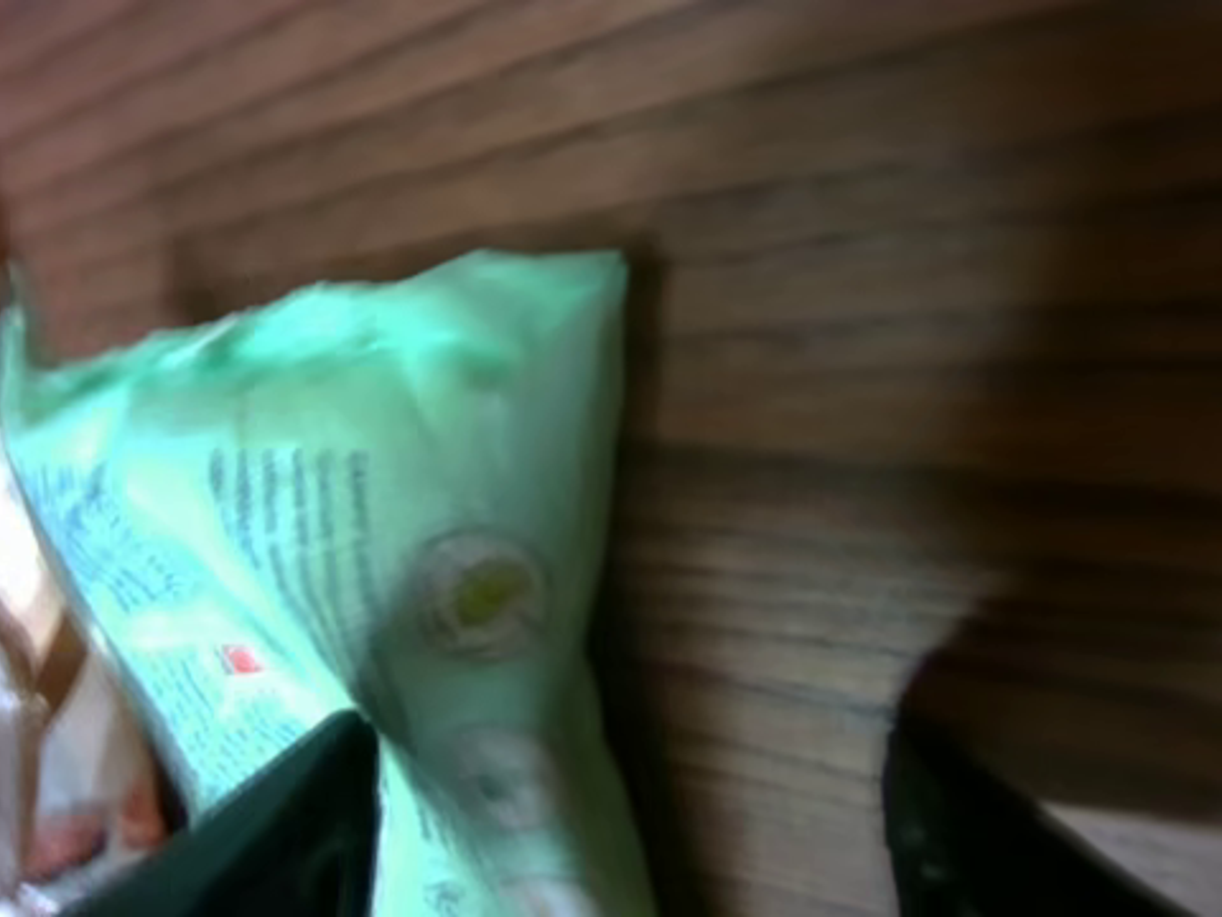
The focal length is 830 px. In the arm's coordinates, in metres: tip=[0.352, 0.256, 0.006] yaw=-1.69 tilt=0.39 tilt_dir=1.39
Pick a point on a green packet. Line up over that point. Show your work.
Green packet: at (314, 472)
Going straight down, the gripper lands at: (694, 685)
Gap right in the image ~ -0.030 m
Gap up in the image ~ 0.036 m
Image right, in the arm's axes = (cos(yaw), sin(yaw)) = (cos(-1.69), sin(-1.69)) = (-0.119, -0.993)
Image up, in the arm's axes = (-sin(yaw), cos(yaw)) = (0.993, -0.119)
Move = gap right * image right + gap up * image up = -0.030 * (-0.119, -0.993) + 0.036 * (0.993, -0.119) = (0.039, 0.026) m
New position = tip + move = (0.352, 0.256) + (0.039, 0.026) = (0.391, 0.282) m
Distance to move = sqrt(0.039**2 + 0.026**2) = 0.047 m
Lined up to begin with (within 0.02 m)? 0.047 >= 0.02, so no
